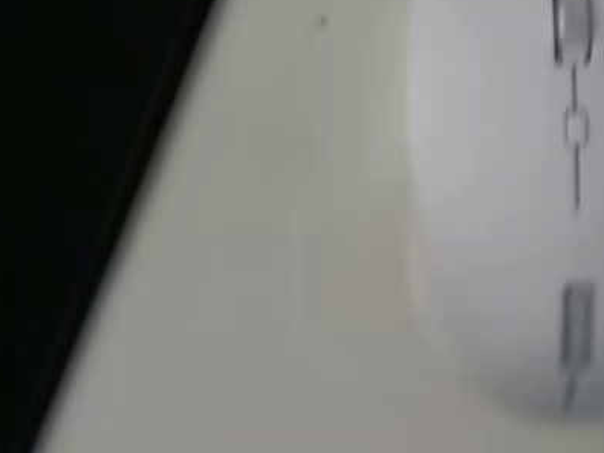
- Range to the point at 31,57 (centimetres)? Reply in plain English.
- Relative to the camera, the point at 31,57 sits at a depth of 20.4 cm.
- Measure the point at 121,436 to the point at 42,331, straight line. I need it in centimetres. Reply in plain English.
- The distance separating the point at 121,436 and the point at 42,331 is roughly 3.3 cm.
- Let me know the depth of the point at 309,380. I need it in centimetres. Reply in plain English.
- In camera coordinates, the point at 309,380 has a depth of 22.3 cm.
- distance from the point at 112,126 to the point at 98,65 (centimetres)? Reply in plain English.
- The Euclidean distance from the point at 112,126 to the point at 98,65 measures 1.4 cm.
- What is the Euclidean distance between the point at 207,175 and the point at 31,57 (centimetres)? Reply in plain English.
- The estimated distance from the point at 31,57 to the point at 207,175 is 4.6 cm.
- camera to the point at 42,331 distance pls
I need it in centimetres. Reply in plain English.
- The point at 42,331 lies at roughly 22.3 cm from the camera.
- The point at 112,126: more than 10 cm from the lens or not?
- Yes.
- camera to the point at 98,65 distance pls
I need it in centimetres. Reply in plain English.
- The camera depth at the point at 98,65 is 20.4 cm.
